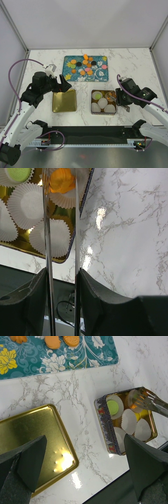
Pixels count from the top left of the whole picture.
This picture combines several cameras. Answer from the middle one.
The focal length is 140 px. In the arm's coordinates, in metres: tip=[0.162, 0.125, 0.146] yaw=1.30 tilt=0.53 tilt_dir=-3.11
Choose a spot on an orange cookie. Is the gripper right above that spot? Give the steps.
Orange cookie: pixel (62, 180)
Spot straight below the gripper: (72, 245)
Offset right in the image ≈ -0.012 m
Offset up in the image ≈ 0.097 m
Image right, in the arm's axes = (cos(yaw), sin(yaw)) = (cos(1.30), sin(1.30)) = (0.267, 0.964)
Image up, in the arm's axes = (-sin(yaw), cos(yaw)) = (-0.964, 0.267)
Move = offset right * image right + offset up * image up = -0.012 * (0.267, 0.964) + 0.097 * (-0.964, 0.267) = (-0.097, 0.014) m
New position = tip + move = (0.162, 0.125) + (-0.097, 0.014) = (0.065, 0.139) m
Distance to move = sqrt((-0.097)^2 + 0.014^2) = 0.098 m
Lined up (within 0.02 m)? 0.098 >= 0.02, so no
